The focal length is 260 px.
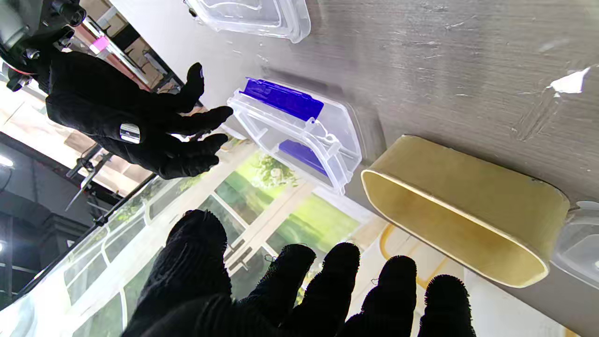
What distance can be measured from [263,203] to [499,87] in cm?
59.8

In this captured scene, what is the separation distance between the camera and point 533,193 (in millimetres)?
193

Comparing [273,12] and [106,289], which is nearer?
[273,12]

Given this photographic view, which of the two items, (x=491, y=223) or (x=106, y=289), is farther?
(x=106, y=289)

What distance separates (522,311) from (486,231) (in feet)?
0.755

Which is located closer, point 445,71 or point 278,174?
point 445,71

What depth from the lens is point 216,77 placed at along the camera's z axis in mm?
570

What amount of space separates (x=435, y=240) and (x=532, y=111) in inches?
7.05

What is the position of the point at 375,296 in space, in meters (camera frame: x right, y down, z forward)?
(0.034, 0.049, 0.106)

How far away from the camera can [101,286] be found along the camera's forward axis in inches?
28.31

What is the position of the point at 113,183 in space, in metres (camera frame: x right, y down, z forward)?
(-1.581, 0.042, 2.247)

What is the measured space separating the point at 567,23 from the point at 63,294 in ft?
3.685

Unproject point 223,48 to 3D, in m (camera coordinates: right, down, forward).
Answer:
(-0.116, -0.218, 0.427)

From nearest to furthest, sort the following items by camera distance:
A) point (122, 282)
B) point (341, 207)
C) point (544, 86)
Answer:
1. point (544, 86)
2. point (341, 207)
3. point (122, 282)

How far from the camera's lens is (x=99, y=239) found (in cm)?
87.4

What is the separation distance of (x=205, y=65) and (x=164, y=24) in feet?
0.368

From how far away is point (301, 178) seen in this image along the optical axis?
70.6 centimetres

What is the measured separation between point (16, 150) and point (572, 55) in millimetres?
3199

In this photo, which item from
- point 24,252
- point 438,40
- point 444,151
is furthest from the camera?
point 24,252

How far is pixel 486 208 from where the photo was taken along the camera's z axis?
0.198 m

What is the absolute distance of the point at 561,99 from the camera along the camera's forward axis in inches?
5.54

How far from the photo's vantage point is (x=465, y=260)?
27.2 cm

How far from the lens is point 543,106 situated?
0.150 m
